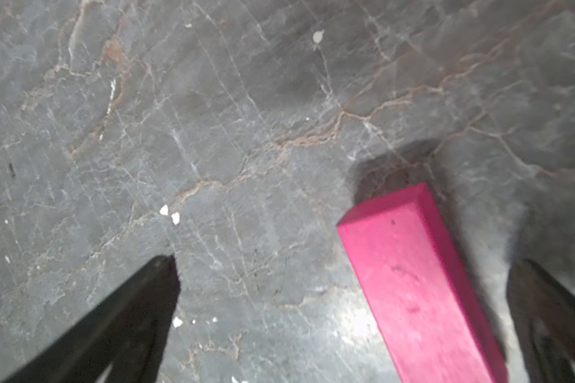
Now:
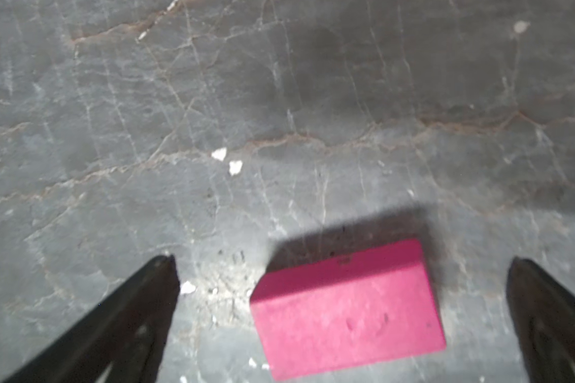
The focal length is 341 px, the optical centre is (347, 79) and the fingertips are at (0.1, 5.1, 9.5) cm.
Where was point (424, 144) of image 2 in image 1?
[285, 162]
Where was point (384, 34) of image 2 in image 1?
[229, 82]
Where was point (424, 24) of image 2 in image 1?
[251, 63]
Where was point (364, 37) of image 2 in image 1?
[218, 89]
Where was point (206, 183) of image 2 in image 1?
[163, 235]
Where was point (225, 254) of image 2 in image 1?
[190, 290]
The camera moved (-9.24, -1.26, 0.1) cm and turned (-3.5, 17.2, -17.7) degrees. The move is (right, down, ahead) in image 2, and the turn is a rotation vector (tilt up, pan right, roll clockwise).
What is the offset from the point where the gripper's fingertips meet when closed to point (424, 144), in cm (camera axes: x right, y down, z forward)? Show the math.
Match in image 1: (285, 162)
Lens distortion: small
Without the rotation = (285, 162) rotated by (3.5, -17.2, 17.7) degrees = (150, 107)
Parallax in x = 150 - 424 = -274 px
Pixels from centre = 150 - 347 = -197 px
Depth = (focal length · move right - pixels from centre · move ahead) / parallax = (341 · (-9.24) - (-197) · 0.1) / (-274) = (-3150.84 - (-19.7)) / (-274) = -3131.14 / (-274) = 11.4 cm
Right of the camera ≈ 2.5 cm
Down from the camera ≈ 2.0 cm
Offset = (right, down, depth) - fingertips = (2.5, 2.0, 11.4) - (0.1, 5.1, 9.5) = (2.4, -3.1, 1.9) cm
Between the fingers? no
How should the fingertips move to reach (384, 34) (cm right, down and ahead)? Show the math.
Match in image 1: (229, 82)
Lens distortion: small
Without the rotation = (229, 82) rotated by (3.5, -17.2, 17.7) degrees = (107, 0)
Parallax in x = 107 - 384 = -277 px
Pixels from centre = 107 - 347 = -240 px
Depth = (focal length · move right - pixels from centre · move ahead) / parallax = (341 · (-9.24) - (-240) · 0.1) / (-277) = (-3150.84 - (-24)) / (-277) = -3126.84 / (-277) = 11.3 cm
Right of the camera = (x - centre x) · depth / focal length = (384 - 347) · 11.3 / 341 = 1.2 cm
Down from the camera = (y - centre y) · depth / focal length = (34 - 79) · 11.3 / 341 = -1.5 cm
Offset = (right, down, depth) - fingertips = (1.2, -1.5, 11.3) - (0.1, 5.1, 9.5) = (1.1, -6.6, 1.8) cm
Between the fingers? no
